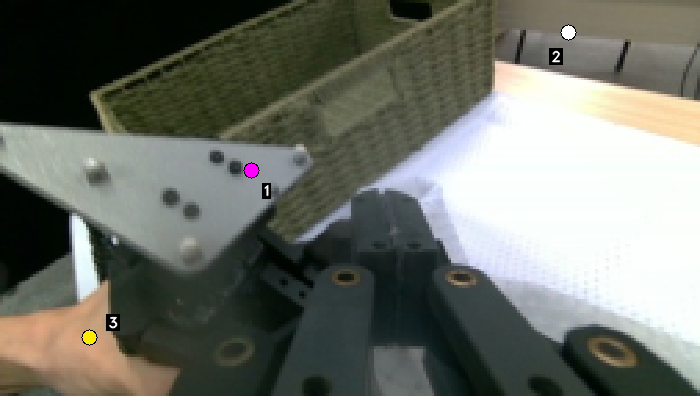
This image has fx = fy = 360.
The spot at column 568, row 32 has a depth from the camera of 135.9 centimetres.
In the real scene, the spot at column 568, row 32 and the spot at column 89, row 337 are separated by 168.9 centimetres, point to point.
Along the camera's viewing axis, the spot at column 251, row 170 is 11.6 centimetres out.
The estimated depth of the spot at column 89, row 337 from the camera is 15.9 centimetres.
